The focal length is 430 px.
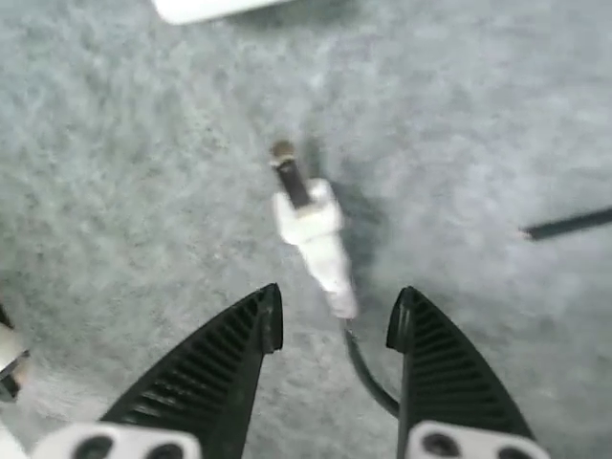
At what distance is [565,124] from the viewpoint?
3.66 inches

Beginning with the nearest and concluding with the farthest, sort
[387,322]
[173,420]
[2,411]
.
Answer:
[173,420] < [387,322] < [2,411]

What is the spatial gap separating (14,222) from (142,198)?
0.06m

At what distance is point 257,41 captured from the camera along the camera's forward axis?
0.10 meters

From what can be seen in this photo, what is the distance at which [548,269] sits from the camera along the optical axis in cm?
10.9

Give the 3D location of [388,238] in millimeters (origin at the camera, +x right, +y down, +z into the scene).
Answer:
(21, 2, 119)

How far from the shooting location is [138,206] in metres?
0.14

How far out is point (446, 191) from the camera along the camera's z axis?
0.11 meters

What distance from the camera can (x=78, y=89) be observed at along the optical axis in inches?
4.92

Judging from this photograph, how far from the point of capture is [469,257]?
0.375 ft

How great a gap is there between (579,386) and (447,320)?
5.3 cm

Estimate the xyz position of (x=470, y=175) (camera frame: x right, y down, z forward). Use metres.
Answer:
(0.038, -0.013, 0.104)

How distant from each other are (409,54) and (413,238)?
46mm

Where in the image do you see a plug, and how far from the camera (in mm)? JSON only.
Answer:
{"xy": [311, 225], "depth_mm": 103}

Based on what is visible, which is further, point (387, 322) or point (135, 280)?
point (135, 280)

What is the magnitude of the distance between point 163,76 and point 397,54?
62mm

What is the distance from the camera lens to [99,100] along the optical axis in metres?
0.12

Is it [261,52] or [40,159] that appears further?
[40,159]
